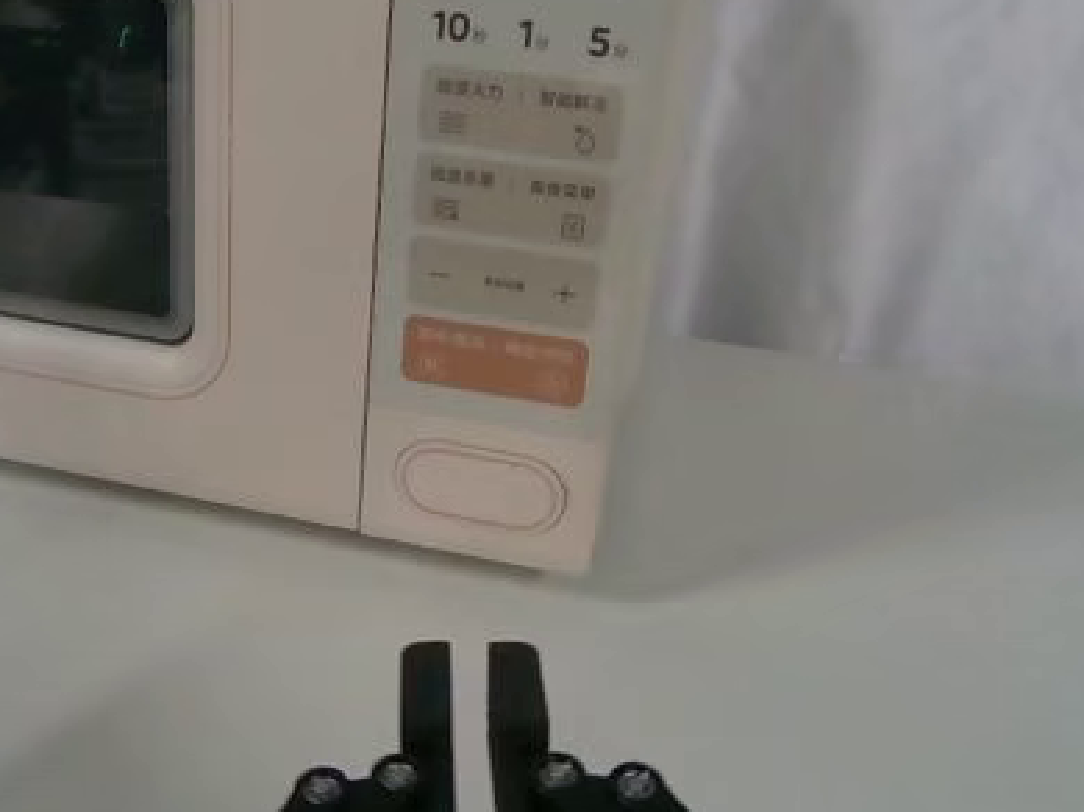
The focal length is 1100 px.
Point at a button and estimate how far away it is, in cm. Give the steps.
Pixel: (501, 488)
Opposite edges: (395, 469), (564, 501)
Span in pixels = sqrt((564 - 395)^2 + (501 - 469)^2) = 172 px
True span: about 5.7 cm
Distance from the camera = focal length * true span / span in pixels = 1100 * 5.7 / 172 = 36.5 cm
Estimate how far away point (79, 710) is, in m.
0.318
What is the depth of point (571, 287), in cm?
33.2
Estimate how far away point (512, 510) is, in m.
0.366
